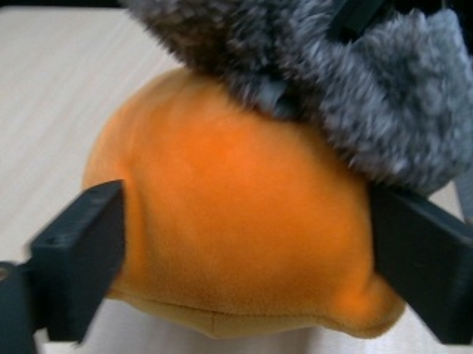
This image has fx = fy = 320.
**Could you tell me the width of the orange plush ball @ <249, 259>?**
Looks like 8.6 cm.

